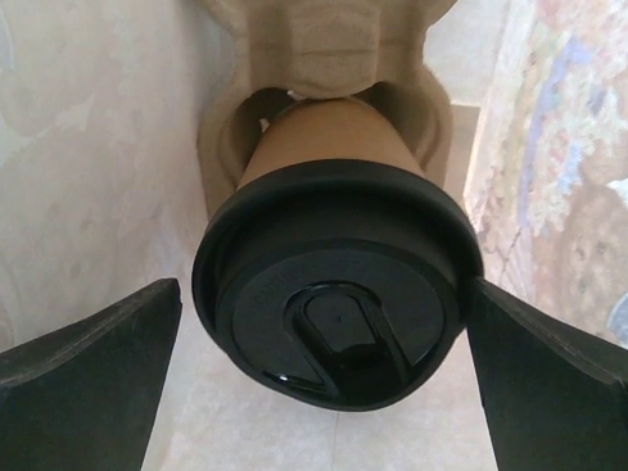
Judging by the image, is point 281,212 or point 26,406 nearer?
point 26,406

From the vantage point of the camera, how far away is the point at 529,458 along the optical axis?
0.103 metres

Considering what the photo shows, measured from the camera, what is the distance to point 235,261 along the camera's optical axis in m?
0.146

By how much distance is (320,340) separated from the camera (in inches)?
6.22

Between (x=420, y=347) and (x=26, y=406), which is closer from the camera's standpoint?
(x=26, y=406)

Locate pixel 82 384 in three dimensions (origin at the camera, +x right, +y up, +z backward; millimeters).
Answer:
(-42, -27, -93)

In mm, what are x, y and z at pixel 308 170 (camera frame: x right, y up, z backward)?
(-1, 19, -147)

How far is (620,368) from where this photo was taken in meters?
0.081

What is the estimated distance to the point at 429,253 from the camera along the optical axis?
140mm

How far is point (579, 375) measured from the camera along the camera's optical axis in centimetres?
8.2

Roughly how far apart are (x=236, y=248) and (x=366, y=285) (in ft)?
0.130

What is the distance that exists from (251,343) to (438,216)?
6.9 cm

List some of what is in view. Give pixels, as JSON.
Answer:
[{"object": "paper bag", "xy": [608, 168]}, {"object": "takeout coffee", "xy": [322, 153]}, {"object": "pulp carrier", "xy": [325, 4]}]

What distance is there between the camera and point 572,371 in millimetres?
84

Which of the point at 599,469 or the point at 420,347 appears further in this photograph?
the point at 420,347

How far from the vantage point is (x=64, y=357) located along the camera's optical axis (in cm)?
9.0

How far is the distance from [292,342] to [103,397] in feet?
0.217
